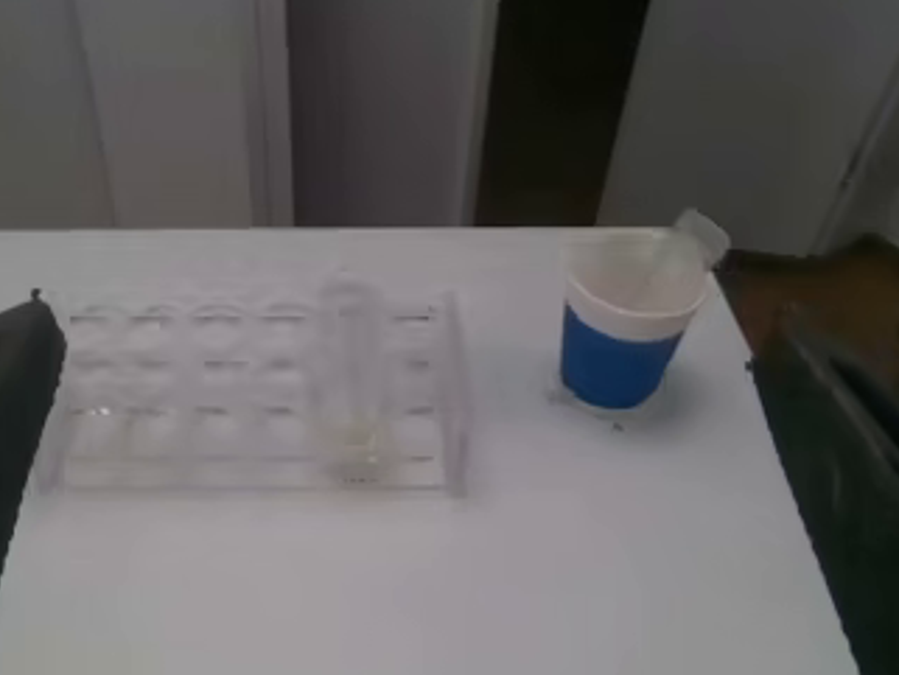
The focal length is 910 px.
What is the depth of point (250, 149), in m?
1.14
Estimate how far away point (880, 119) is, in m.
1.48
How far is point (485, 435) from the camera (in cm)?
53.5
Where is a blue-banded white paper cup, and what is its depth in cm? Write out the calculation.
Pixel: (628, 320)
Edges: (630, 406), (640, 230)
Apparent size = √((640 - 630)² + (406 - 230)²) = 176 px
Physical size ≈ 10.2 cm
Distance from the camera = focal length × physical size / apparent size = 910 × 10.2 / 176 = 52.7 cm
